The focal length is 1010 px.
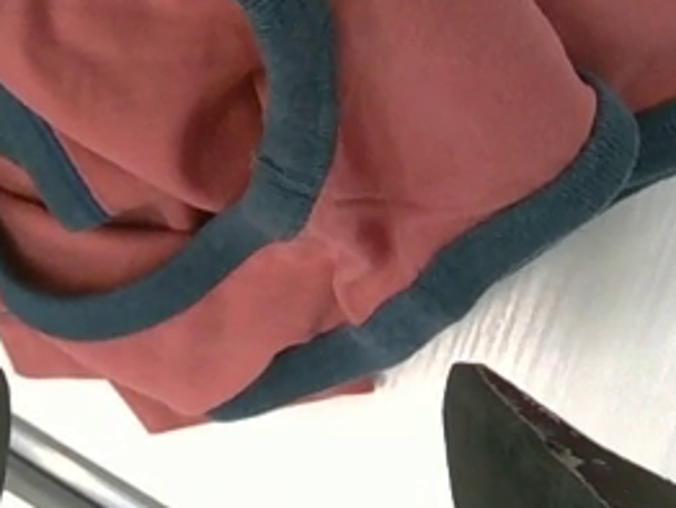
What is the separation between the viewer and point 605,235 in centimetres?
29.4

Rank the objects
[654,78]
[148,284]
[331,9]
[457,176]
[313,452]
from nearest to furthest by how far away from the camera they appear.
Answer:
[331,9] < [457,176] < [654,78] < [148,284] < [313,452]

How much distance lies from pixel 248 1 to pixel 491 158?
0.201 feet

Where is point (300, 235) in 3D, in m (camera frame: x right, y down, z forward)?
(-0.009, -0.004, 0.241)

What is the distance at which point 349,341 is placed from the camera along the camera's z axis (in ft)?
0.942

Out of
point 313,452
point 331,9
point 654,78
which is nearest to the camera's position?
point 331,9

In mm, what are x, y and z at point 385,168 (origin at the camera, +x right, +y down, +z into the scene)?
(10, -18, 218)

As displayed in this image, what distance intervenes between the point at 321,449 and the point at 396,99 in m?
0.166

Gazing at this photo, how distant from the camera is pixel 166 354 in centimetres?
30.3

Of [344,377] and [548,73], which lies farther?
[344,377]

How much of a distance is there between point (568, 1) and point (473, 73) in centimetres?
4.4

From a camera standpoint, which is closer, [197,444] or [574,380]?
[574,380]

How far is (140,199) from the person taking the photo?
11.16 inches

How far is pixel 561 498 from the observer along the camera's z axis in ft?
0.321

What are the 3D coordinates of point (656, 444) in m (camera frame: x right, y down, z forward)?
(0.090, 0.054, 0.295)

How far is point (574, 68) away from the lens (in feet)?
0.680

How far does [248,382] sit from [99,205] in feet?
0.225

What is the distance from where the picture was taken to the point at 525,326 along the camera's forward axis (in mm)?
305

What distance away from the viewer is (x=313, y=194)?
223mm

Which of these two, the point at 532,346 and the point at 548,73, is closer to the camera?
the point at 548,73

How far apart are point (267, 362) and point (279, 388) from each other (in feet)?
0.033

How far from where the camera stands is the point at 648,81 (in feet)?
0.765

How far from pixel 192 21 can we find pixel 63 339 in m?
0.116
